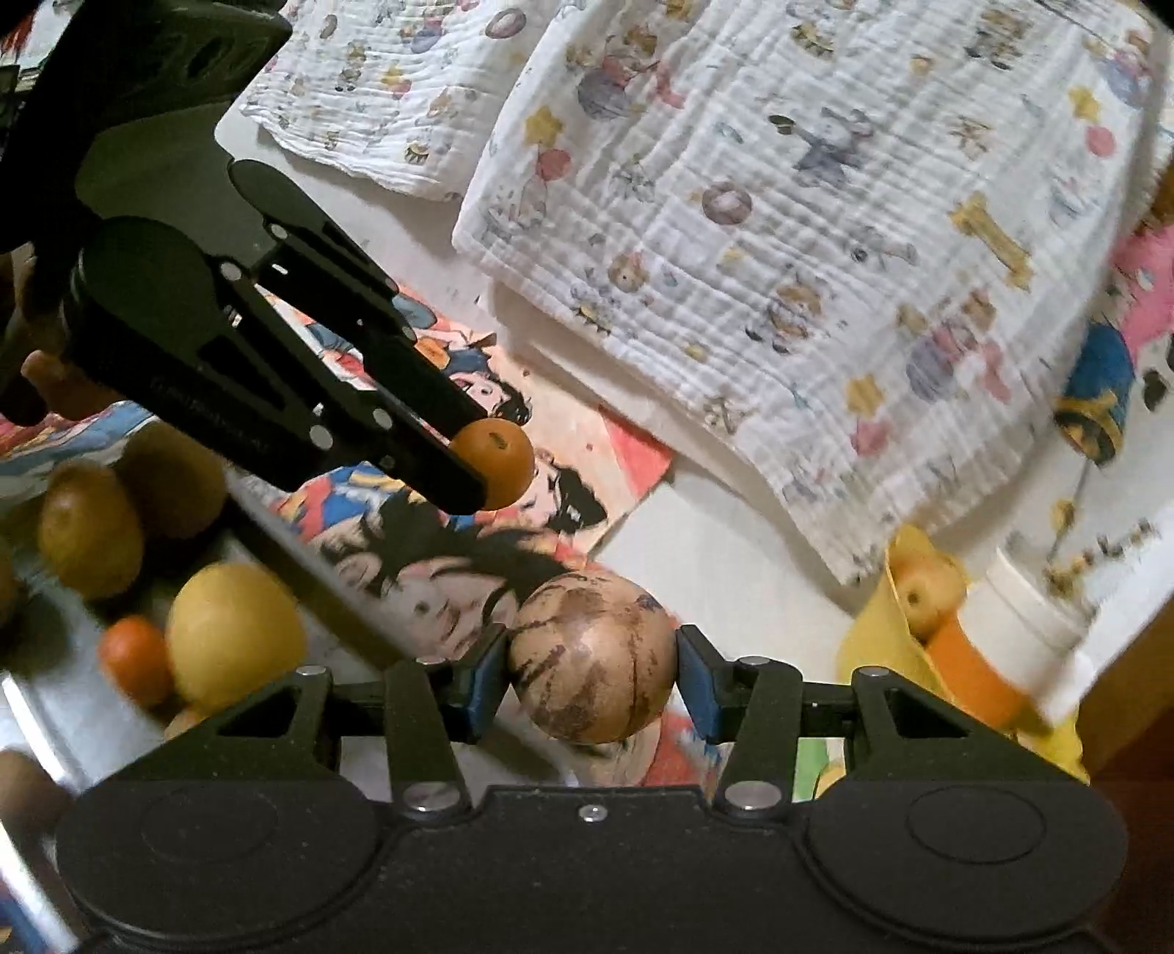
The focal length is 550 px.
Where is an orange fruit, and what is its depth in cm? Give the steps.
Location: (491, 445)
Edges: (476, 420), (519, 497)
Size in the image = √((519 − 476)² + (497 − 420)²) = 88 px
Physical size ≈ 3.1 cm
Depth = focal length × physical size / size in the image = 550 × 3.1 / 88 = 19.4 cm
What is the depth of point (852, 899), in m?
0.036
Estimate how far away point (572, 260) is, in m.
0.389
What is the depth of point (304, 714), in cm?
7.1
